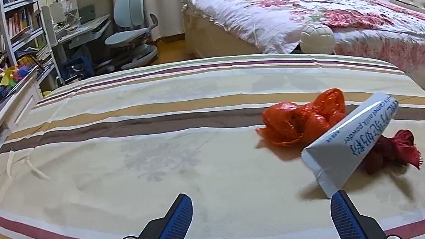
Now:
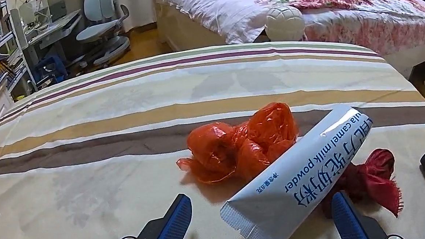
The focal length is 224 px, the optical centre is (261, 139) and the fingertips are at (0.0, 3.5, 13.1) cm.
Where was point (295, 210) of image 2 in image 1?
[350, 159]
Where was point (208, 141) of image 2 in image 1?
[284, 112]
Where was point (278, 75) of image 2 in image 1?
[321, 79]
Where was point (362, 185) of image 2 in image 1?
[393, 149]
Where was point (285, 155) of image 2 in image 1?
[342, 121]
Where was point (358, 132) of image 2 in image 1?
[389, 108]
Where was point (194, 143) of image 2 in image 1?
[272, 114]
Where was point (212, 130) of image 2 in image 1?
[287, 105]
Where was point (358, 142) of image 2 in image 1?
[389, 115]
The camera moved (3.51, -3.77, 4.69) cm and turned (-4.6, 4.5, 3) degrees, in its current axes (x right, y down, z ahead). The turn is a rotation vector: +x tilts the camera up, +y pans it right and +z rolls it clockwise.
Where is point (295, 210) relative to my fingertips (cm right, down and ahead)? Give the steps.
In image 1: (350, 159)
Lens distortion: small
With the camera's turn undone = (350, 159) rotated by (4.6, -4.5, -3) degrees = (330, 137)
Disparity in y = 137 - 210 = -73 px
Pixels from centre = 137 - 139 = -2 px
Depth = (focal length * move down - pixels from centre * move ahead) / disparity = (224 * (-3.77) - (-2) * 4.69) / (-73) = (-844.48 - (-9.38)) / (-73) = -835.1 / (-73) = 11.4 cm
Right of the camera: about 1.9 cm
Down from the camera: about 3.8 cm
Offset = (right, down, depth) - fingertips = (1.9, 3.8, 11.4) - (0.0, 3.5, 13.1) = (1.9, 0.3, -1.7) cm
Between the fingers? yes
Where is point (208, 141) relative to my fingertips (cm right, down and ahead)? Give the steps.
In image 1: (284, 112)
Lens distortion: small
With the camera's turn undone = (284, 112) rotated by (4.6, -4.5, -3) degrees = (265, 93)
Disparity in x = 265 - 208 = 57 px
Pixels from centre = 265 - 261 = 4 px
Depth = (focal length * move right - pixels from centre * move ahead) / disparity = (224 * 3.51 - 4 * 4.69) / 57 = (786.24 - 18.76) / 57 = 767.48 / 57 = 13.5 cm
Right of the camera = (x - centre x) * depth / focal length = (208 - 261) * 13.5 / 224 = -3.2 cm
Down from the camera = (y - centre y) * depth / focal length = (141 - 139) * 13.5 / 224 = 0.1 cm
Offset = (right, down, depth) - fingertips = (-3.2, 0.1, 13.5) - (0.0, 3.5, 13.1) = (-3.2, -3.4, 0.4) cm
Between the fingers? no
